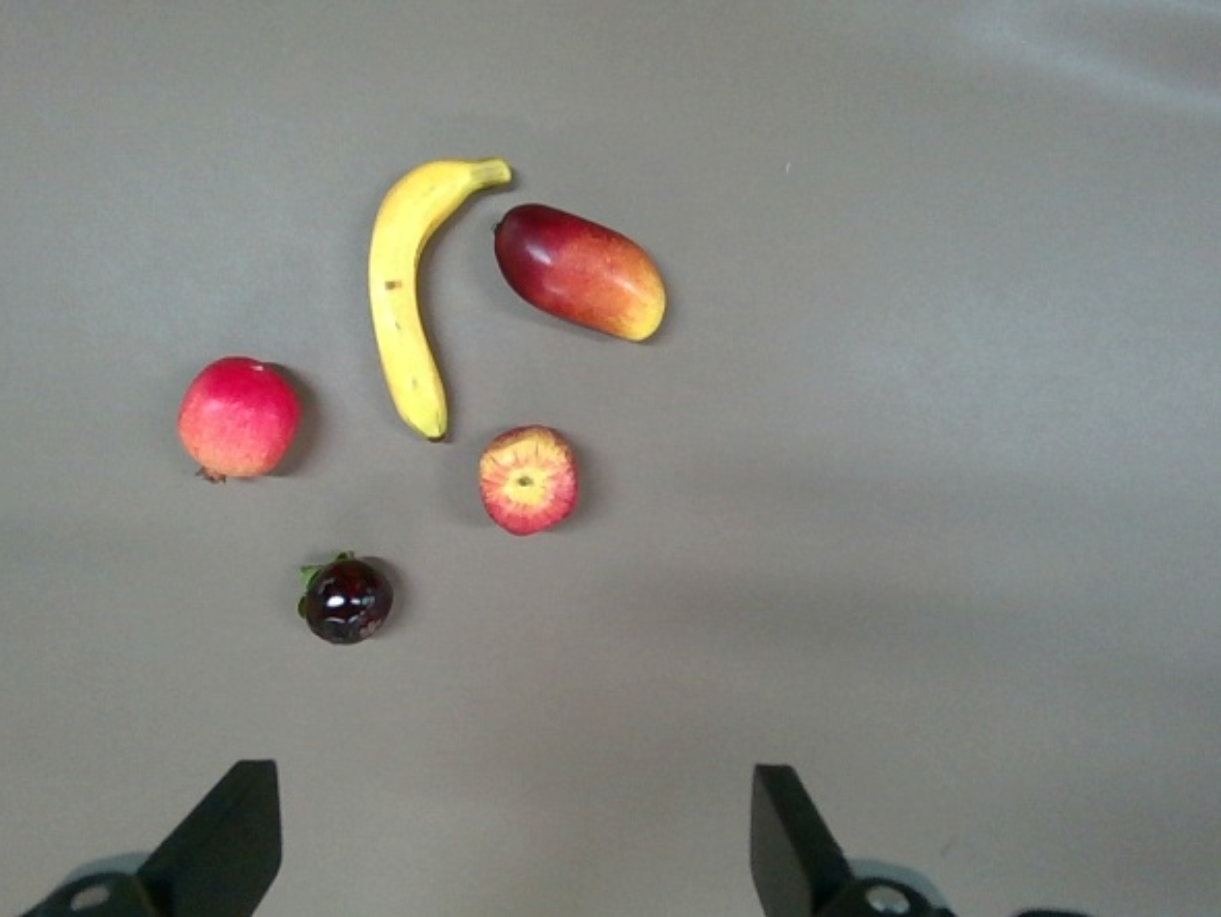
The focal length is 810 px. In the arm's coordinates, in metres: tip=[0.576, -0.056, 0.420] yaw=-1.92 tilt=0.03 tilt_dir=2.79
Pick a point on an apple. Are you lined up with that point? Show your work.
Apple: at (528, 464)
Spot straight below the gripper: (552, 522)
Error right in the image: about -0.013 m
Error up in the image: about 0.046 m
Image right, in the arm's axes = (cos(yaw), sin(yaw)) = (cos(-1.92), sin(-1.92)) = (-0.342, -0.940)
Image up, in the arm's axes = (-sin(yaw), cos(yaw)) = (0.940, -0.342)
Move = error right * image right + error up * image up = -0.013 * (-0.342, -0.940) + 0.046 * (0.940, -0.342) = (0.048, -0.004) m
Goal = tip + move = (0.576, -0.056) + (0.048, -0.004) = (0.624, -0.060) m
Length of the move = sqrt(0.048^2 + (-0.004)^2) = 0.048 m
Lined up (within 0.02 m)? 0.048 >= 0.02, so no
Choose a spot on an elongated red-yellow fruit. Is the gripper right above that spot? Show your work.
Elongated red-yellow fruit: at (570, 265)
Spot straight below the gripper: (552, 522)
Error right in the image: about 0.016 m
Error up in the image: about 0.171 m
Image right, in the arm's axes = (cos(yaw), sin(yaw)) = (cos(-1.92), sin(-1.92)) = (-0.342, -0.940)
Image up, in the arm's axes = (-sin(yaw), cos(yaw)) = (0.940, -0.342)
Move = error right * image right + error up * image up = 0.016 * (-0.342, -0.940) + 0.171 * (0.940, -0.342) = (0.155, -0.074) m
Goal = tip + move = (0.576, -0.056) + (0.155, -0.074) = (0.731, -0.130) m
Length of the move = sqrt(0.155^2 + (-0.074)^2) = 0.172 m
Lined up (within 0.02 m)? 0.172 >= 0.02, so no
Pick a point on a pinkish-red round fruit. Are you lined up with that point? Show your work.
Pinkish-red round fruit: at (239, 417)
Spot straight below the gripper: (552, 522)
Error right in the image: about -0.196 m
Error up in the image: about 0.081 m
Image right, in the arm's axes = (cos(yaw), sin(yaw)) = (cos(-1.92), sin(-1.92)) = (-0.342, -0.940)
Image up, in the arm's axes = (-sin(yaw), cos(yaw)) = (0.940, -0.342)
Move = error right * image right + error up * image up = -0.196 * (-0.342, -0.940) + 0.081 * (0.940, -0.342) = (0.143, 0.157) m
Goal = tip + move = (0.576, -0.056) + (0.143, 0.157) = (0.719, 0.101) m
Length of the move = sqrt(0.143^2 + 0.157^2) = 0.212 m
Lined up (within 0.02 m)? 0.212 >= 0.02, so no
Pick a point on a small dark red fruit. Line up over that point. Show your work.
Small dark red fruit: at (344, 603)
Spot straight below the gripper: (552, 522)
Error right in the image: about -0.142 m
Error up in the image: about -0.048 m
Image right, in the arm's axes = (cos(yaw), sin(yaw)) = (cos(-1.92), sin(-1.92)) = (-0.342, -0.940)
Image up, in the arm's axes = (-sin(yaw), cos(yaw)) = (0.940, -0.342)
Move = error right * image right + error up * image up = -0.142 * (-0.342, -0.940) + (-0.048) * (0.940, -0.342) = (0.003, 0.150) m
Goal = tip + move = (0.576, -0.056) + (0.003, 0.150) = (0.579, 0.094) m
Length of the move = sqrt(0.003^2 + 0.150^2) = 0.150 m
Lined up to begin with (within 0.02 m)? 0.150 >= 0.02, so no
